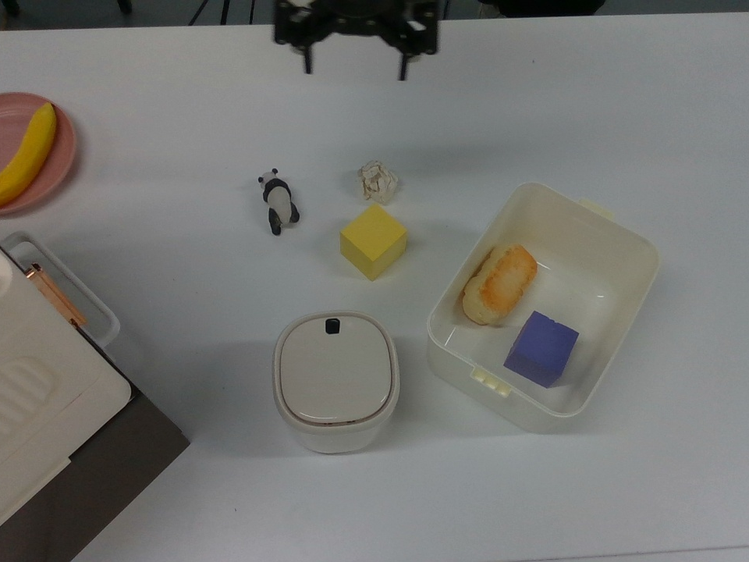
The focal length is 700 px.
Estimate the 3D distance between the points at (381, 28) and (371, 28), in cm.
0.8
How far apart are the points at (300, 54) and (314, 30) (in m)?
0.049
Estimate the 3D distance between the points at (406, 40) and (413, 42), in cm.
1.2
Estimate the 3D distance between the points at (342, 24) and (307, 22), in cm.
5.5
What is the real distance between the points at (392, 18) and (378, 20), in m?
0.012
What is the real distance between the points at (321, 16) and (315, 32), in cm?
1.5
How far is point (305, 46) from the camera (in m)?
0.644
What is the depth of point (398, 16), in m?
0.602
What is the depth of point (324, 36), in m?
0.623
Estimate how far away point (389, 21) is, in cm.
60.7
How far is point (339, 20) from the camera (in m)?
0.598
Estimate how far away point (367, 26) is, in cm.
60.2
